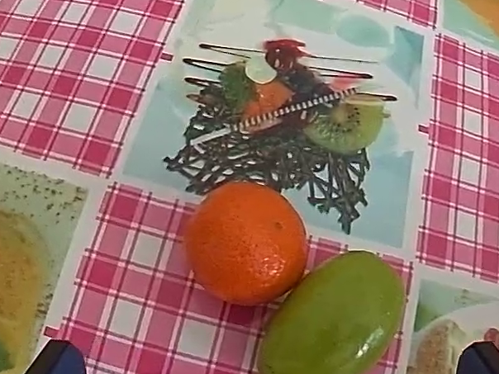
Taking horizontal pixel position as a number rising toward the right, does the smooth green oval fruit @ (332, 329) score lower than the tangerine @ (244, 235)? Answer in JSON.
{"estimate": "no"}
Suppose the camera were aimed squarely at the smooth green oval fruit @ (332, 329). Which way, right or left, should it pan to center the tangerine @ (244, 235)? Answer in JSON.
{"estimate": "left"}
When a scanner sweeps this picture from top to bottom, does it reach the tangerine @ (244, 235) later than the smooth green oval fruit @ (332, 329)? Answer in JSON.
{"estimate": "no"}
